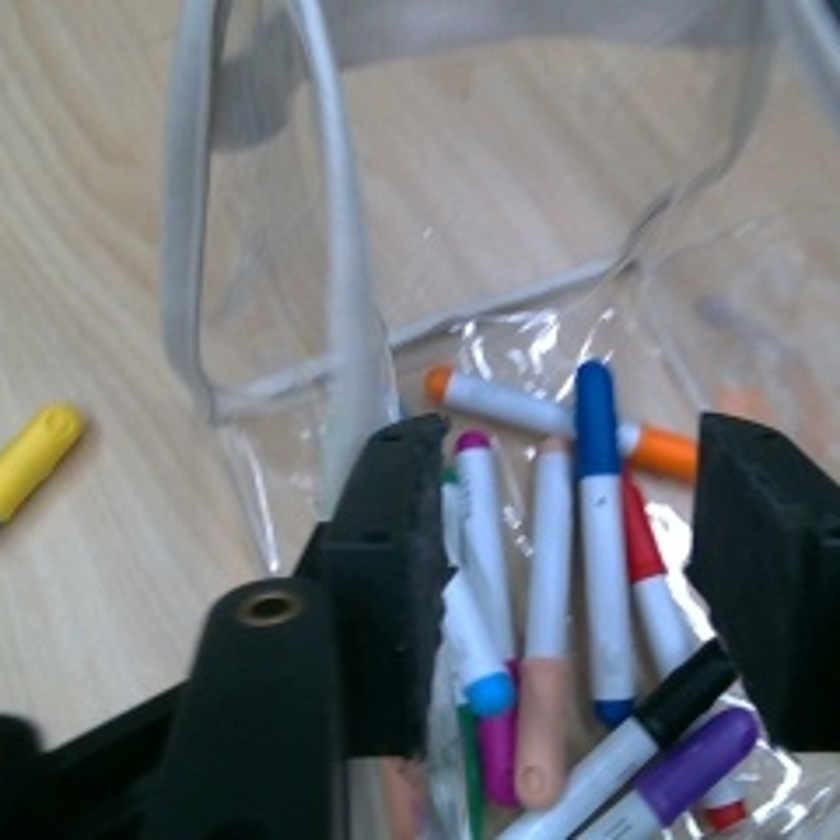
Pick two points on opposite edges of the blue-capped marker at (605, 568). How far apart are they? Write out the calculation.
Real size ≈ 13.3 cm
Edges: (591, 361), (617, 721)
Apparent size = √((617 − 591)² + (721 − 361)²) = 361 px
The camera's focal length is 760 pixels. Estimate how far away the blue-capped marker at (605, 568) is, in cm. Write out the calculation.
Distance = focal length × real size / apparent size = 760 × 13.3 / 361 = 28.0 cm
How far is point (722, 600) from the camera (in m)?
0.092
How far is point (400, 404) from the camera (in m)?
0.316
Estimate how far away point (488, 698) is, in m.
0.255
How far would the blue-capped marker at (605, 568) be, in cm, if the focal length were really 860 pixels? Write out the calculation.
Distance = focal length × real size / apparent size = 860 × 13.3 / 361 = 31.7 cm
